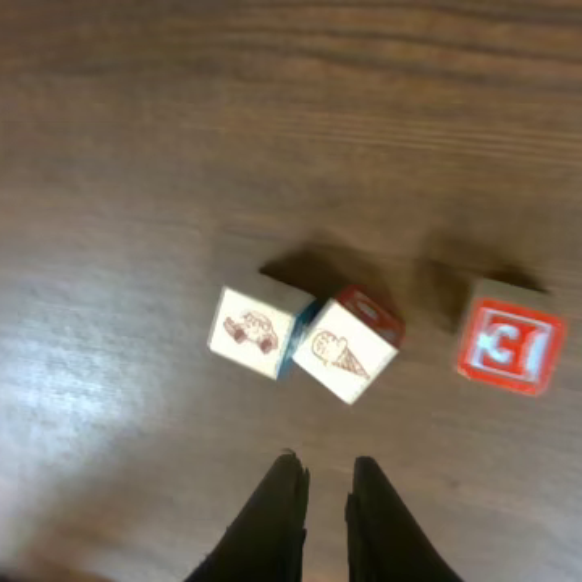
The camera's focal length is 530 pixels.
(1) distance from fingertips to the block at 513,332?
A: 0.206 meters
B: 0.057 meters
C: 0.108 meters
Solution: C
